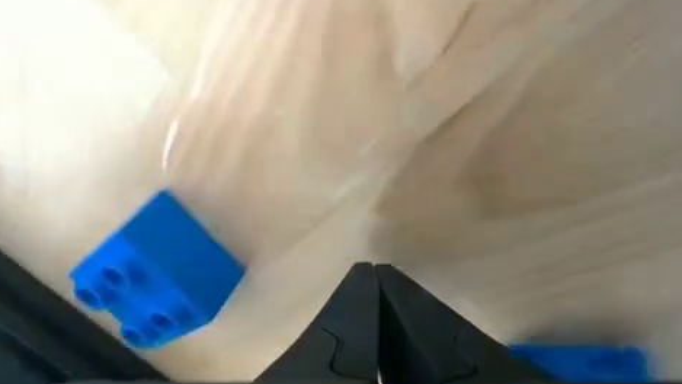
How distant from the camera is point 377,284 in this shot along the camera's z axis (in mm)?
91

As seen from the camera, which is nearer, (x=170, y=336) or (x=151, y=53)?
(x=151, y=53)

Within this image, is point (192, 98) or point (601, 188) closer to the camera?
point (601, 188)

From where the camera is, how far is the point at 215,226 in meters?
0.127

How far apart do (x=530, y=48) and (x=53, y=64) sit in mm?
109

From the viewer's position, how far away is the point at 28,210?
157 millimetres

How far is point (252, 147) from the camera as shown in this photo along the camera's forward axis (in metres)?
0.107

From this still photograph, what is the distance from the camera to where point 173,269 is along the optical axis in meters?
0.115

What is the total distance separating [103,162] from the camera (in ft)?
0.422

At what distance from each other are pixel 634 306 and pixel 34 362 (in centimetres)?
17.0

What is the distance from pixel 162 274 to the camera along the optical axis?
0.113 m

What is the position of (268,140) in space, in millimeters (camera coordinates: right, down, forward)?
(-16, -11, 104)

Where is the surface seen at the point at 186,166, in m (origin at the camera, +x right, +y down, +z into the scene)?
(-0.039, -0.006, 0.118)

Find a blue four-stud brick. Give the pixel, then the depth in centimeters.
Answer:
(154, 268), 11.2 centimeters

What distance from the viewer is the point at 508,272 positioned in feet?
0.335

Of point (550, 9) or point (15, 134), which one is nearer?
point (550, 9)

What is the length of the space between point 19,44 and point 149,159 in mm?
42
